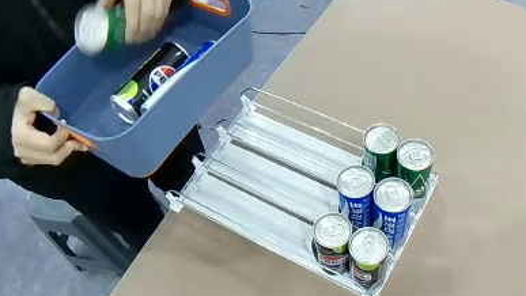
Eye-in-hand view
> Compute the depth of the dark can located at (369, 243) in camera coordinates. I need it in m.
0.623 m
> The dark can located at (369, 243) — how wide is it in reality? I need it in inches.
1.8 in
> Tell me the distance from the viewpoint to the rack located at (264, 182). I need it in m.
0.817 m
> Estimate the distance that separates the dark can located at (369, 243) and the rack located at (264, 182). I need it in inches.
10.4 in
